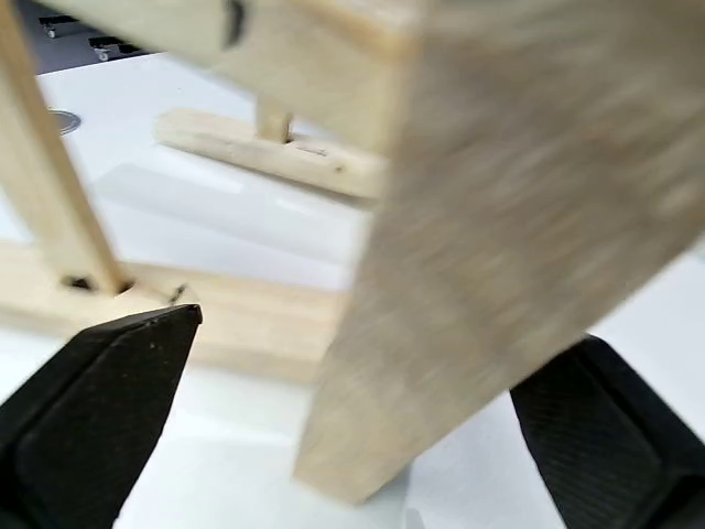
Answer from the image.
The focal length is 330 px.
Camera-to-pixel (435,72) range? Measure in cm. Answer: Depth: 4.3 centimeters.
Camera-to-pixel (137,395) range? Measure in cm. Answer: Depth: 7.0 centimeters.
Camera-to-pixel (477,161) range? Measure in cm. Answer: Depth: 4.8 centimeters.
Camera-to-pixel (583,34) range? Measure in cm. Answer: Depth: 3.9 centimeters.
Camera-to-pixel (248,391) range? Measure in cm. Answer: Depth: 14.7 centimeters.
Camera-to-pixel (576,509) range? Measure in cm. Answer: Depth: 6.3 centimeters.
Pixel (322,222) is how far from the camera? Measure in cm. Answer: The depth is 23.9 centimeters.
What is the Euclidean distance between pixel (576,509) and pixel (322,222)? Measure in cm. Answer: Just about 20.8 centimeters.
